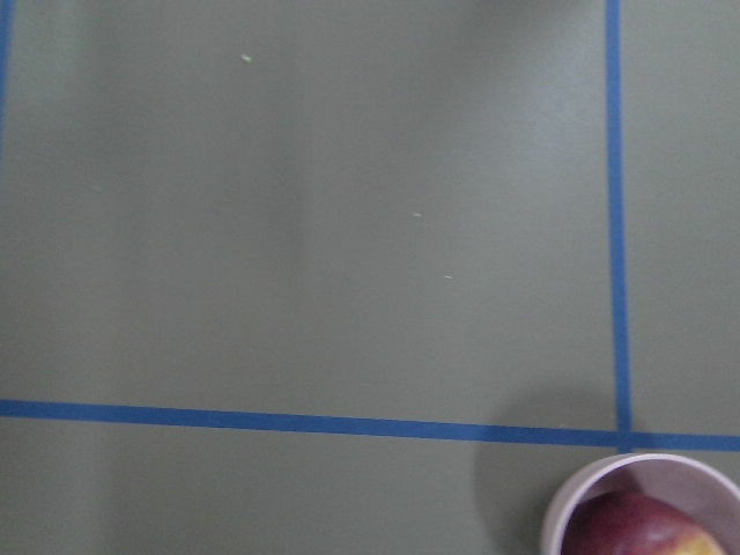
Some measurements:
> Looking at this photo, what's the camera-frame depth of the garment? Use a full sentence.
I don't see any garment in this image.
